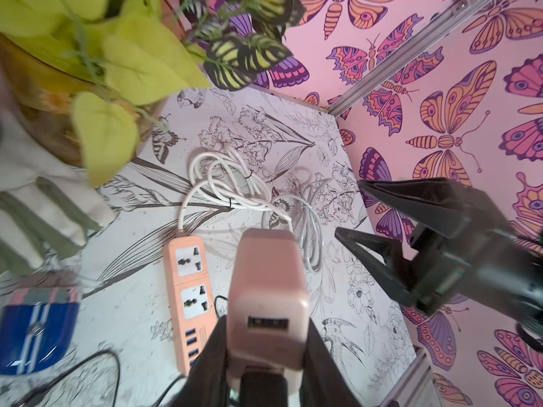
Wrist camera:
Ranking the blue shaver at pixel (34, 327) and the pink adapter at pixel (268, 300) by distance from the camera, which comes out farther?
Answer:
The blue shaver is deeper.
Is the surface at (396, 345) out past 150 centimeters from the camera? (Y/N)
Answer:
N
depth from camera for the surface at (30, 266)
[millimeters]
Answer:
Looks like 225 millimeters.
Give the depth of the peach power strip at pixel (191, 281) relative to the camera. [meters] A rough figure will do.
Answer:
It's roughly 0.30 meters from the lens.
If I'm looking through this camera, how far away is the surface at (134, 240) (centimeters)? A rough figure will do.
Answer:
Maybe 30 centimeters.
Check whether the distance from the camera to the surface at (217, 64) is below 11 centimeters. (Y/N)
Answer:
N
